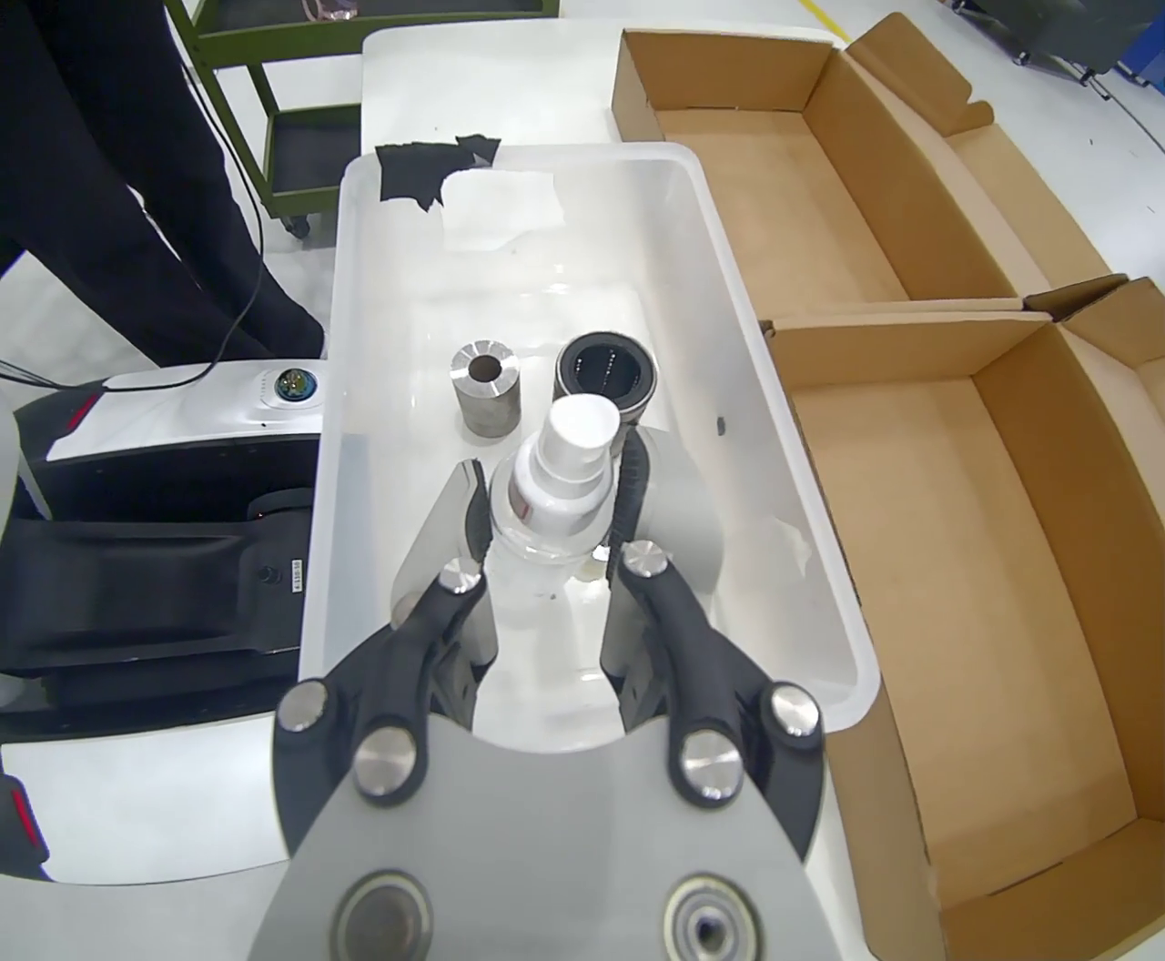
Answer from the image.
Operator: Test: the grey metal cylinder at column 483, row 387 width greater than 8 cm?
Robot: no
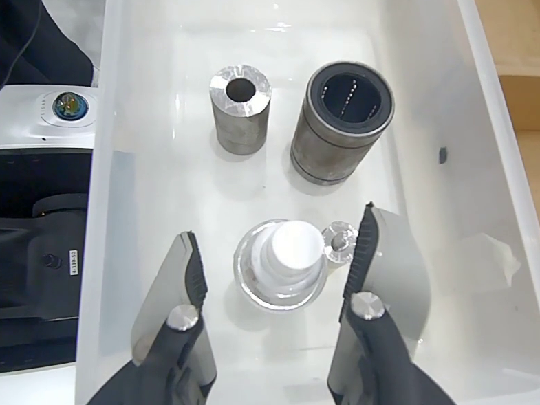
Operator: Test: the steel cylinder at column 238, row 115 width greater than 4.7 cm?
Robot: no
